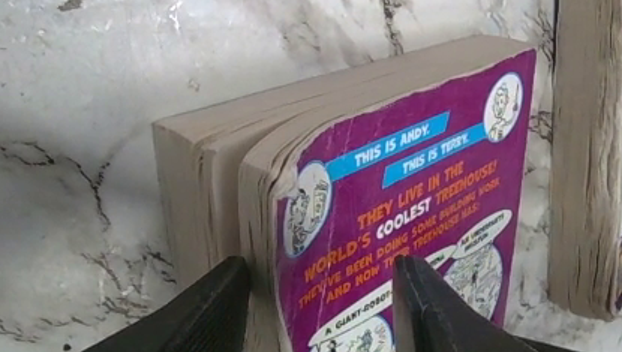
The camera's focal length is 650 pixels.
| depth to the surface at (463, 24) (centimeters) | 22.1 |
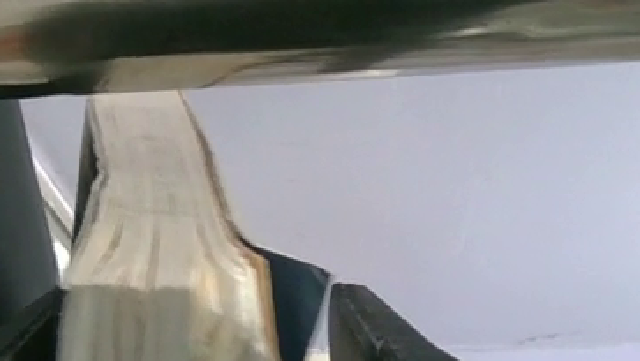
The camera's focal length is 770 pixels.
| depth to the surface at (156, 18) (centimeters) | 9.7 |
